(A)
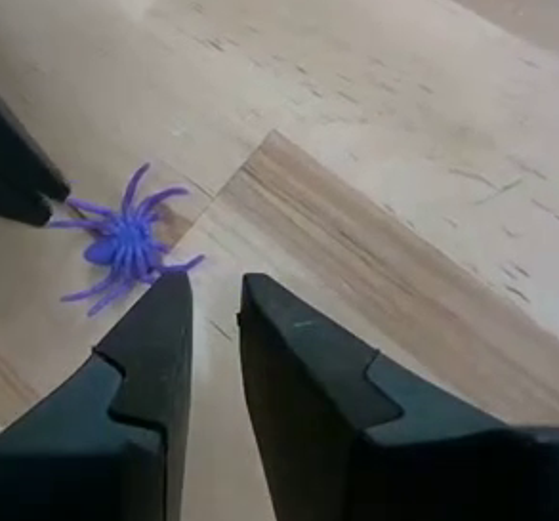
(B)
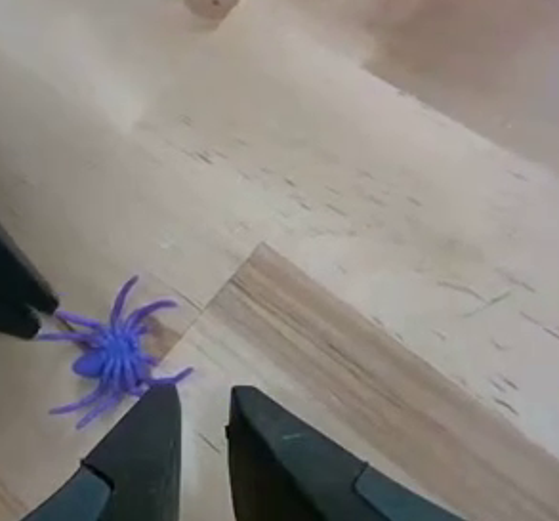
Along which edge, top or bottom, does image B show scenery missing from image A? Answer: top
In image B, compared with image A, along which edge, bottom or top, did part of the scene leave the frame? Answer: bottom
